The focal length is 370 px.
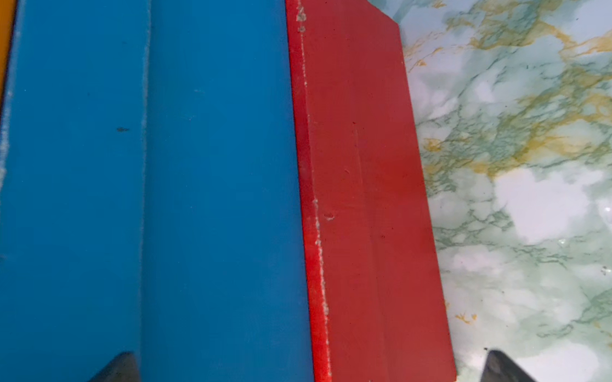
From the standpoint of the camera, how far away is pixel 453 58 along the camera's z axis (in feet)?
0.826

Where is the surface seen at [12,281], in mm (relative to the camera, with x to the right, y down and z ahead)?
(-75, 21, 94)

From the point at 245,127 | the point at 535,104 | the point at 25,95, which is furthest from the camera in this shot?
the point at 535,104

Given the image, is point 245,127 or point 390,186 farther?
point 390,186

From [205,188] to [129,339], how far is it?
2.13 inches

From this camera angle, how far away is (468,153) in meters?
0.240

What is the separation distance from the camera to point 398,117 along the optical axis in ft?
0.823

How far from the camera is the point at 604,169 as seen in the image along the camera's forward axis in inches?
7.55

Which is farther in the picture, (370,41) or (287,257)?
(370,41)

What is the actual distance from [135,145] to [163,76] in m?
0.031

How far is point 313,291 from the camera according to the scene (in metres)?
0.169

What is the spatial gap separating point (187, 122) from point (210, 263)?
52mm

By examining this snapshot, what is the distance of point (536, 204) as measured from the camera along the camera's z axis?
0.212 metres

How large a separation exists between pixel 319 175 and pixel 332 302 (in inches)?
2.16

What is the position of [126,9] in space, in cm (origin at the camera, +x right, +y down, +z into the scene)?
(-6.5, -6.2, 12.7)

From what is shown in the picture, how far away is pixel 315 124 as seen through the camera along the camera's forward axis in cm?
18.4

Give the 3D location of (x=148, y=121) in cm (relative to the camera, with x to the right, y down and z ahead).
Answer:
(-5.7, -2.4, 13.0)

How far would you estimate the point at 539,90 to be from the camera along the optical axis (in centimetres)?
21.5

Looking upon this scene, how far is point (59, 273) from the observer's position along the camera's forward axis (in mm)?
101

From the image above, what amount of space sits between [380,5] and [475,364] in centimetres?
25.3

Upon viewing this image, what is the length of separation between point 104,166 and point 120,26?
48 mm

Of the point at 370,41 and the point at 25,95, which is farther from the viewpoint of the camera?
the point at 370,41

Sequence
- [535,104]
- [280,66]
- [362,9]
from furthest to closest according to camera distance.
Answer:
[362,9]
[535,104]
[280,66]
